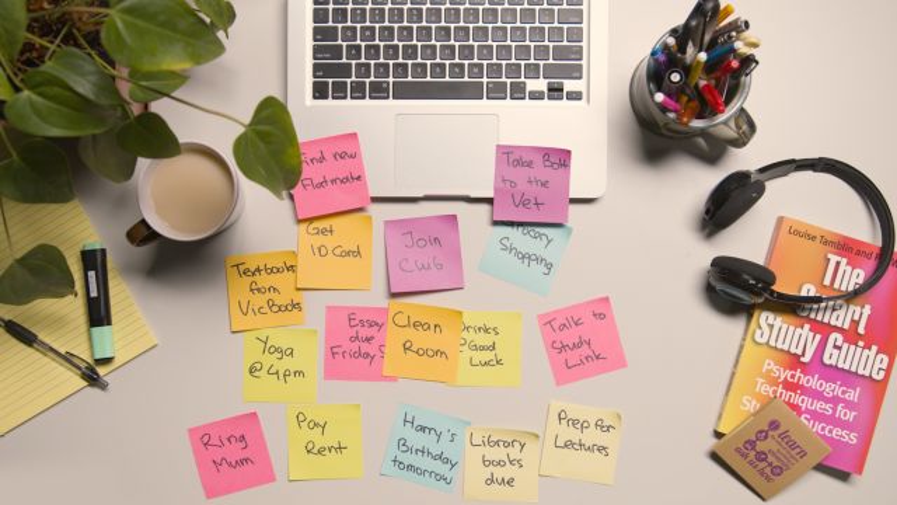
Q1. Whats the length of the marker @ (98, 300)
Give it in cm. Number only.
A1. 11.9

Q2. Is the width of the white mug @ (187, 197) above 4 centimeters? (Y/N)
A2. Y

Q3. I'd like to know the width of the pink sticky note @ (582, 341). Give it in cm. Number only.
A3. 7.6

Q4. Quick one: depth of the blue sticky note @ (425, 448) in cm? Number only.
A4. 93.8

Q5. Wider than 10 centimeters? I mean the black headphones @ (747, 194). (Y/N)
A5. Y

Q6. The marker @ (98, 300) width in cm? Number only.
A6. 2.1

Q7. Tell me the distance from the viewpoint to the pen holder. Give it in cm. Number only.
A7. 90.3

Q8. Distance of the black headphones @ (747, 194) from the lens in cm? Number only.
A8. 91.3

